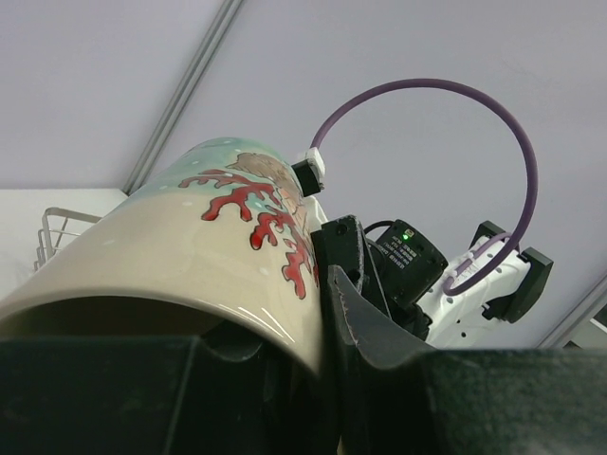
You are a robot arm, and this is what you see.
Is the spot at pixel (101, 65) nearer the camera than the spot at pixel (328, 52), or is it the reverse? The spot at pixel (101, 65) sits closer.
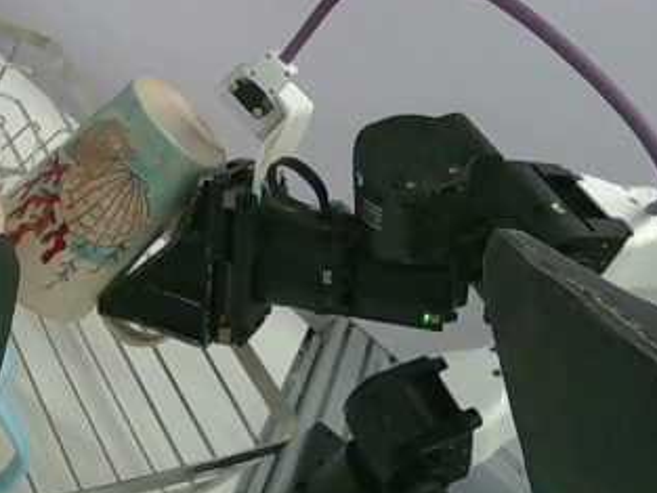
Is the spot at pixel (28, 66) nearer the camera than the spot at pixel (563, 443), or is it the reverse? The spot at pixel (563, 443) sits closer.
